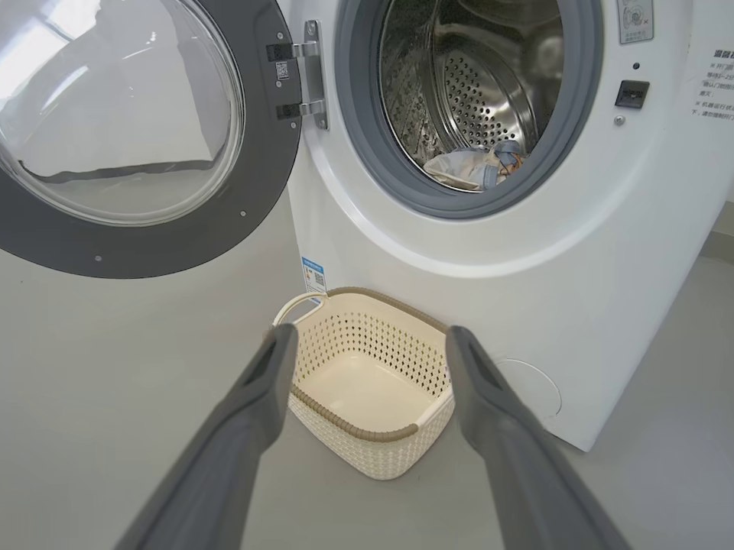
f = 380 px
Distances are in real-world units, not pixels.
Please estimate how far the spot at pixel (570, 383) lies from the spot at pixel (327, 62). Don't use digits. Five hundred eight millimetres
the depth at the spot at pixel (570, 383)? Don't use digits. Four hundred fifty-three millimetres
What's the camera depth reading for the spot at pixel (365, 84)? Don't use digits. Five hundred eleven millimetres
Is the spot at pixel (87, 40) set back farther from the camera than the spot at pixel (238, 121)? No
